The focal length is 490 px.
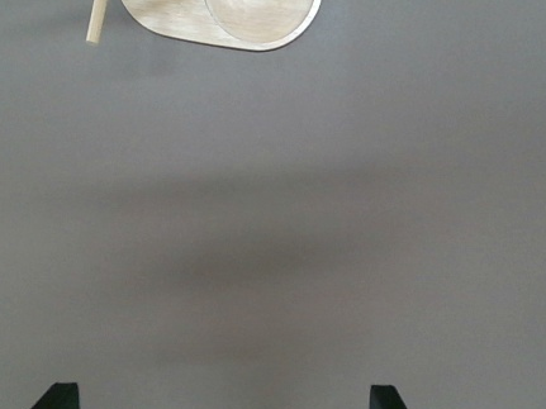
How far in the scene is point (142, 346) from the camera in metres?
0.62

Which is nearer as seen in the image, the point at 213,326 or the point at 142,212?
the point at 142,212

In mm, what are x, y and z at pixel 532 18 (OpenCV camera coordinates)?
(282, -202, 539)

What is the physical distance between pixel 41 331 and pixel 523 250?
608 millimetres

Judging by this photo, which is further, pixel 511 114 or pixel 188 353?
pixel 188 353

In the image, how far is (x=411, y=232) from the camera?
596 millimetres

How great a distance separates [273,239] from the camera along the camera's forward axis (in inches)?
23.17

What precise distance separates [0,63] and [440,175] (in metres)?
0.51

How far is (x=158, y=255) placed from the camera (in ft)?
1.92

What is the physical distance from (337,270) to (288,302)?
0.239ft

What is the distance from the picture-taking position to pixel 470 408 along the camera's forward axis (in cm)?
66.8

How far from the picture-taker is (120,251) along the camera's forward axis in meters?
0.58

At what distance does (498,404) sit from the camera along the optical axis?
0.67 metres

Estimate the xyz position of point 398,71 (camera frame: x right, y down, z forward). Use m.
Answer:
(0.138, -0.147, 0.546)

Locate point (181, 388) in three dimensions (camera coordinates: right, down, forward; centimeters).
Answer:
(-12.0, 24.0, 63.5)

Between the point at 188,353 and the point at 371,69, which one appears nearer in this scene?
the point at 371,69

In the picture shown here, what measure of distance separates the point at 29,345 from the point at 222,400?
257 millimetres

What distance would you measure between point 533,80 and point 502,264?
221mm

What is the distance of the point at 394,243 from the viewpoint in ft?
1.97

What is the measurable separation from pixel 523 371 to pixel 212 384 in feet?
1.36

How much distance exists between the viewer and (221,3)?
51.2cm
